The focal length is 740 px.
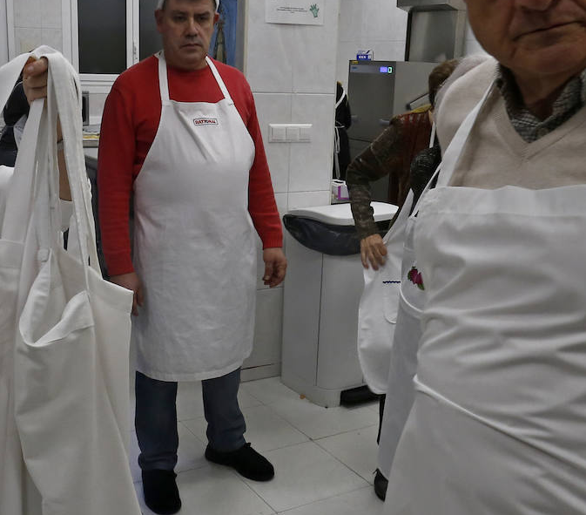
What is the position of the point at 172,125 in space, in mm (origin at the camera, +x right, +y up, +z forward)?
(-376, 406, 2279)

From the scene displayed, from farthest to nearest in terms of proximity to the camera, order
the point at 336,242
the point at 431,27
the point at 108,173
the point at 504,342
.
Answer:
the point at 431,27, the point at 336,242, the point at 108,173, the point at 504,342

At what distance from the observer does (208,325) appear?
240 centimetres

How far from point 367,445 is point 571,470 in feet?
7.00

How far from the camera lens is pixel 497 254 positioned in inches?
36.4

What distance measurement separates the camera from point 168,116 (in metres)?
2.28

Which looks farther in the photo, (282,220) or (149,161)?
(282,220)

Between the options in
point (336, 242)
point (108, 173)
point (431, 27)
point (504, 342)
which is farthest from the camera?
point (431, 27)

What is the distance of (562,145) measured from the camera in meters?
0.93

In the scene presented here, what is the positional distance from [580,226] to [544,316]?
0.11 metres

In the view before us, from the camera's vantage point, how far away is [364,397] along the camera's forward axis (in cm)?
336

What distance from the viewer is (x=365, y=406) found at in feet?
10.9

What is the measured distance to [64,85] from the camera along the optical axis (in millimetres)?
984

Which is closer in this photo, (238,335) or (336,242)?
(238,335)

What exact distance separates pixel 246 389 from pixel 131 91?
5.37ft

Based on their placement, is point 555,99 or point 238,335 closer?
point 555,99

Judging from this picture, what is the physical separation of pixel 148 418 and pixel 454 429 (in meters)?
1.61

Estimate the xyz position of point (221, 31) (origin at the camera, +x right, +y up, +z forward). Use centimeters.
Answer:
(-31, 96, 320)

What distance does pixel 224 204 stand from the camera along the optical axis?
238cm

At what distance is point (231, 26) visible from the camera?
10.3 ft

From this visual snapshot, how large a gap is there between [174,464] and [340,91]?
4019 mm

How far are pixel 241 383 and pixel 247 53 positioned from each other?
4.90 ft

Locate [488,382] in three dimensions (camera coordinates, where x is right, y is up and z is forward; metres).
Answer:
(0.23, -0.15, 0.93)
